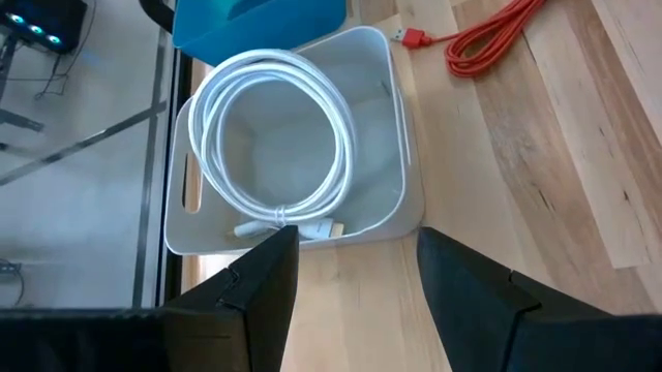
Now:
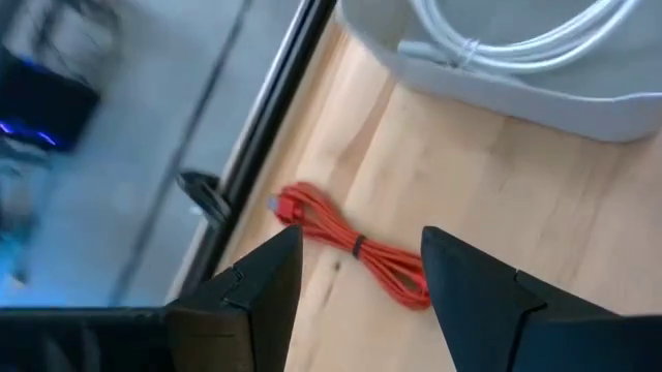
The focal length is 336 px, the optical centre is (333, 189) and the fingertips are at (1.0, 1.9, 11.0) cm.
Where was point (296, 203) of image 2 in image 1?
out of view
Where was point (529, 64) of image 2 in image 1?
[324, 208]
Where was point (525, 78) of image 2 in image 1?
[331, 215]
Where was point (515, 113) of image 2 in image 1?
[336, 244]
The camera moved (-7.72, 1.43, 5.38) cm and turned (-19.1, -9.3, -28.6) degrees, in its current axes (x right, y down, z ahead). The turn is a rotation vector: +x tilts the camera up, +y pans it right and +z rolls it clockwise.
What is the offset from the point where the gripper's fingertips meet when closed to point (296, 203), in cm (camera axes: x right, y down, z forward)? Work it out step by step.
In image 1: out of view, so can't triangulate
Estimated depth ≈ 30.1 cm
Right of the camera = (x − centre x) × depth / focal length = (296 − 333) × 30.1 / 336 = -3.3 cm
Down from the camera = (y − centre y) × depth / focal length = (203 − 189) × 30.1 / 336 = 1.3 cm
Offset = (right, down, depth) − fingertips = (-3.3, 1.3, 30.1) − (1.0, 1.9, 11.0) = (-4.3, -0.6, 19.1) cm
Between the fingers? no
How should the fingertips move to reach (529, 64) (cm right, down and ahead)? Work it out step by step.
In image 1: (324, 208)
Lens distortion: small
With the camera's turn undone = (324, 208) rotated by (19.1, 9.3, 28.6) degrees = (398, 105)
Shift in x = 398 − 529 = -131 px
Pixels from centre = 398 − 333 = 65 px
Depth = (focal length × move right − pixels from centre × move ahead) / shift = (336 × (-7.72) − 65 × 5.38) / (-131) = (-2593.92 − 349.7) / (-131) = -2943.62 / (-131) = 22.5 cm
Right of the camera = (x − centre x) × depth / focal length = (529 − 333) × 22.5 / 336 = 13.1 cm
Down from the camera = (y − centre y) × depth / focal length = (64 − 189) × 22.5 / 336 = -8.4 cm
Offset = (right, down, depth) − fingertips = (13.1, -8.4, 22.5) − (1.0, 1.9, 11.0) = (12.1, -10.3, 11.5) cm
Between the fingers? no
